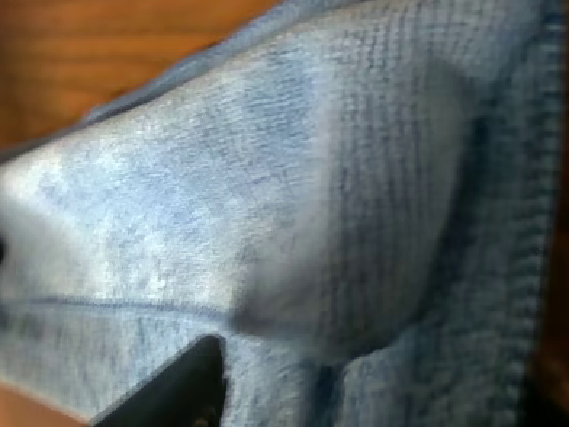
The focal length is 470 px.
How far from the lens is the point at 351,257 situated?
79 millimetres

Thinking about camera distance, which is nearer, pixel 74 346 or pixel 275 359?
pixel 275 359

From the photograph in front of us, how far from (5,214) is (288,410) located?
172 mm

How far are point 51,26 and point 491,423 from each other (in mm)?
205

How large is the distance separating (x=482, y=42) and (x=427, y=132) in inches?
0.62

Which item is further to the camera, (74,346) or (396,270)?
(74,346)

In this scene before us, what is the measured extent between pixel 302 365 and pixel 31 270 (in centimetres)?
16.2

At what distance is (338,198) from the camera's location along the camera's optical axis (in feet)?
0.260

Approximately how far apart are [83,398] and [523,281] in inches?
7.16

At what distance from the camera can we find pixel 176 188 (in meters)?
0.132

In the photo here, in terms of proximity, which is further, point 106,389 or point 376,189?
point 106,389

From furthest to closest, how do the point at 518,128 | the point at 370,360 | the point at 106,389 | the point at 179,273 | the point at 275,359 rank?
the point at 106,389
the point at 179,273
the point at 275,359
the point at 370,360
the point at 518,128

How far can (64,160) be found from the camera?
16.6 cm

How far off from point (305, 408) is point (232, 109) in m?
0.069

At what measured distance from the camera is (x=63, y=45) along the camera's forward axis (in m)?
0.190

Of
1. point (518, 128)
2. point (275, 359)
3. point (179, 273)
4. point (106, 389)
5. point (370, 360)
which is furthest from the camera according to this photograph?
point (106, 389)

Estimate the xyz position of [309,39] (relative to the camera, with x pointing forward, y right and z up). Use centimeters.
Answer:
(8.4, 0.5, 3.1)

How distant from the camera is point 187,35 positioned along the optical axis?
13.8 centimetres

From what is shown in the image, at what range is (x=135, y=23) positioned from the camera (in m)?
0.155

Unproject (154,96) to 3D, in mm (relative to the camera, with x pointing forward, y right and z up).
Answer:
(149, -39, 36)

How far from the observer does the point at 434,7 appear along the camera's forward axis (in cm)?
6.9

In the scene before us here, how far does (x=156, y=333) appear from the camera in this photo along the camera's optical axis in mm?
156

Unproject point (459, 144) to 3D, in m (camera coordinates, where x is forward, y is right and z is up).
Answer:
(0.074, 0.029, 0.011)
